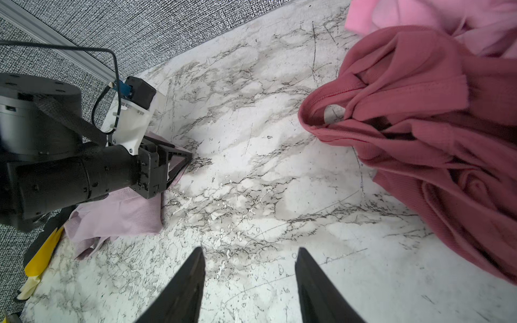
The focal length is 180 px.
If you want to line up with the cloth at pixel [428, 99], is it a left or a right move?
For the cloth at pixel [428, 99], it's right.
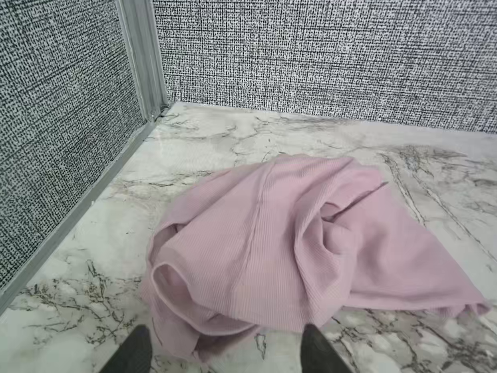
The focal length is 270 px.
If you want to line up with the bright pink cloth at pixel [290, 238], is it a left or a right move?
For the bright pink cloth at pixel [290, 238], it's right.
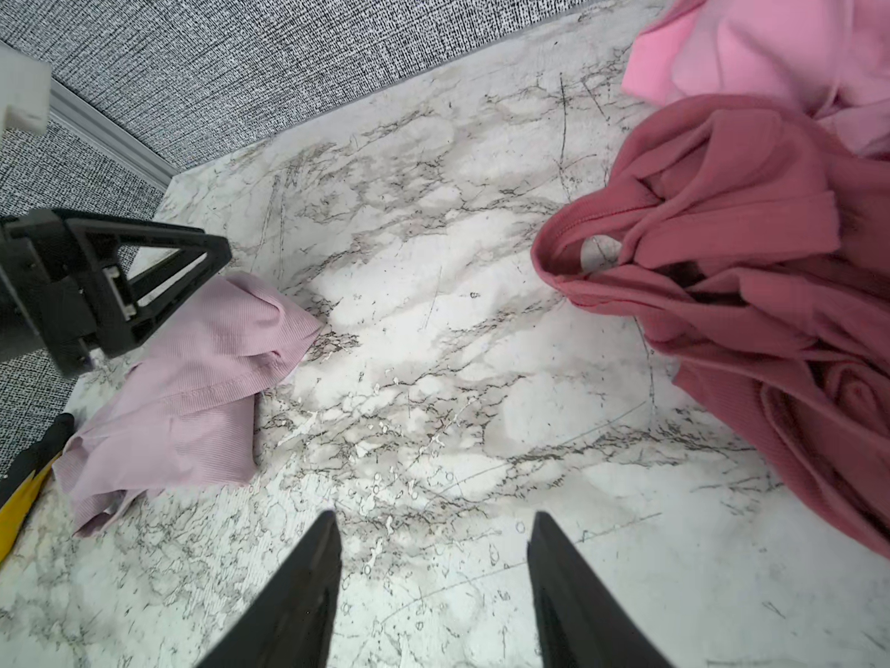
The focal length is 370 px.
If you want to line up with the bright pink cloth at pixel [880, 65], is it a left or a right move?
For the bright pink cloth at pixel [880, 65], it's right.
